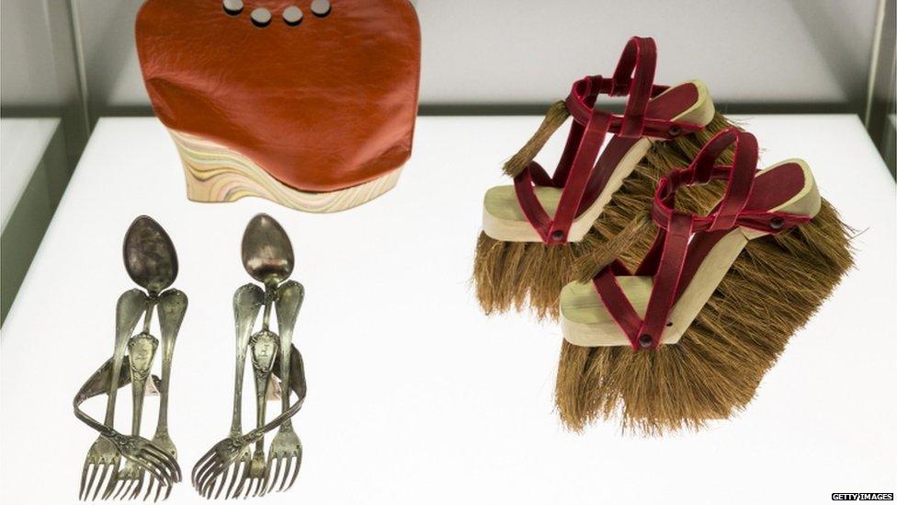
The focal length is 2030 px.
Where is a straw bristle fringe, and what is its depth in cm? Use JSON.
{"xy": [712, 336], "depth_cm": 154.9}
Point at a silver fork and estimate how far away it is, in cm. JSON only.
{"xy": [285, 433], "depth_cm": 149.4}
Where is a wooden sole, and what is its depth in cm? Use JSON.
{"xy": [691, 301], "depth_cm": 153.0}
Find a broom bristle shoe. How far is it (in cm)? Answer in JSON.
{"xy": [699, 297], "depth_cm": 153.2}
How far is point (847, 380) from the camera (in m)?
1.625
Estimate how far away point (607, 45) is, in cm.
189.1
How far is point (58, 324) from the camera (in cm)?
167.3
